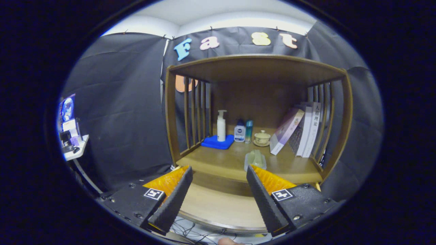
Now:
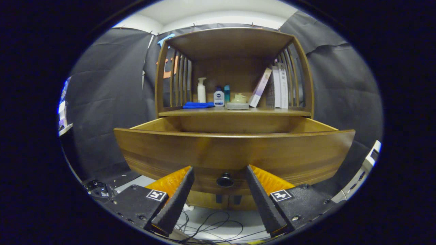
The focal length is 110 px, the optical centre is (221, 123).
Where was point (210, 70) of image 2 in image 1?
[232, 95]
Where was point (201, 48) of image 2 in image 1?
[213, 70]
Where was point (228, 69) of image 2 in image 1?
[254, 94]
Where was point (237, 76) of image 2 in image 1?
[265, 105]
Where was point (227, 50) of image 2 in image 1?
[252, 72]
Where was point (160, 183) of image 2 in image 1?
on the gripper
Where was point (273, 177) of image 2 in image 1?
on the gripper
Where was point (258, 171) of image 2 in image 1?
on the gripper
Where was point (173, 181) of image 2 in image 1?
on the gripper
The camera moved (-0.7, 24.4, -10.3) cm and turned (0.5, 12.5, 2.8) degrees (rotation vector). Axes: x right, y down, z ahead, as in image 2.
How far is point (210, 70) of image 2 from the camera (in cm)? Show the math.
Same point in image 1: (232, 95)
Lens distortion: too large to triangulate
Estimated depth ≈ 65.7 cm
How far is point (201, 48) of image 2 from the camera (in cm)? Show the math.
Same point in image 1: (213, 70)
Lens distortion: too large to triangulate
Estimated depth ≈ 44.0 cm
